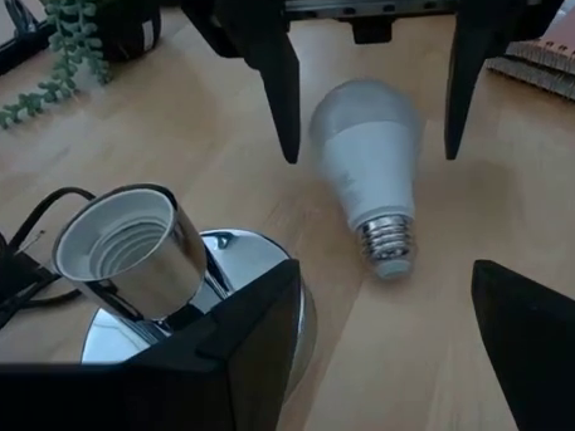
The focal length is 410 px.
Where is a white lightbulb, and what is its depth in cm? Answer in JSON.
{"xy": [362, 102], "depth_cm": 19.0}
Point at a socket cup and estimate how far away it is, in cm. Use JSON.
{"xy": [111, 259], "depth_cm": 13.0}
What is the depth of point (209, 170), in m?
0.264
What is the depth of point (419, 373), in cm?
15.8
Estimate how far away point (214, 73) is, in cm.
35.6
